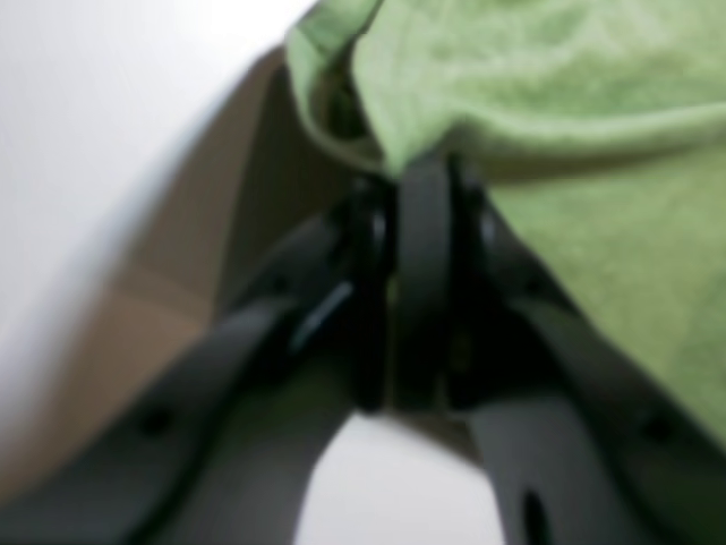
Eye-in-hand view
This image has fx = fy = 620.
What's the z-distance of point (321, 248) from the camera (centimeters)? approximately 9.8 cm
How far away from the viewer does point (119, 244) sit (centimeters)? approximately 15.4 cm
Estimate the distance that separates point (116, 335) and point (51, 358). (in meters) approximately 0.014 m
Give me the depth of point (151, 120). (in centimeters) approximately 15.6 cm
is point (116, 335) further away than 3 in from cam yep
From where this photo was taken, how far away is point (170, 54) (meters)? approximately 0.157 m
